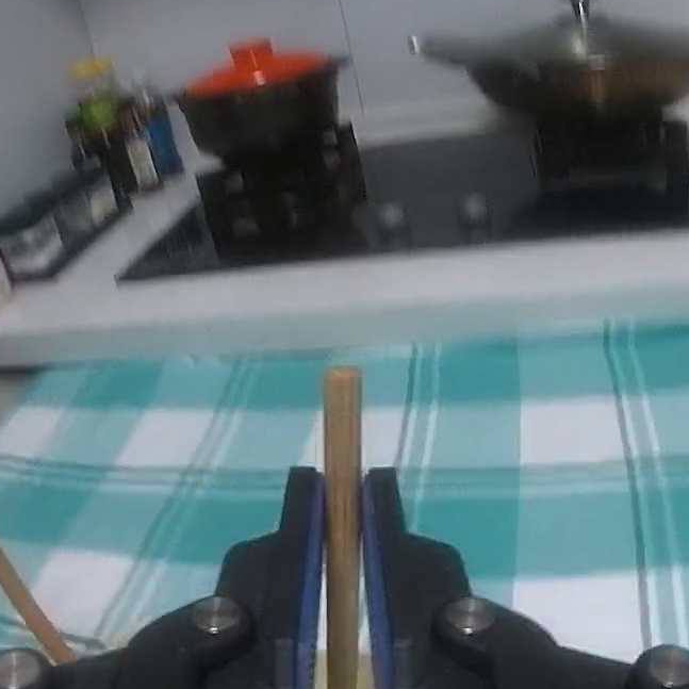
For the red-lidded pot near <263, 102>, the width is 213 millimetres.
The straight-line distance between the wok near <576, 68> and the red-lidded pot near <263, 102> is 369 millimetres.
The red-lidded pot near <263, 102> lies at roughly 761 millimetres from the camera.
